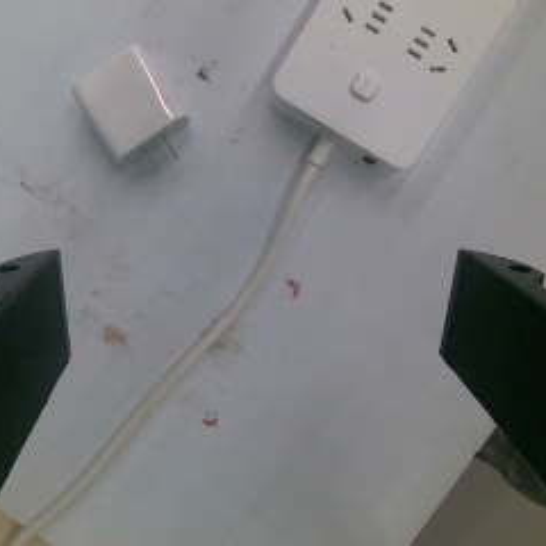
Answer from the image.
A grasp on the white charger block located at (x=133, y=108) requires a jaw opening of about 4.3cm.
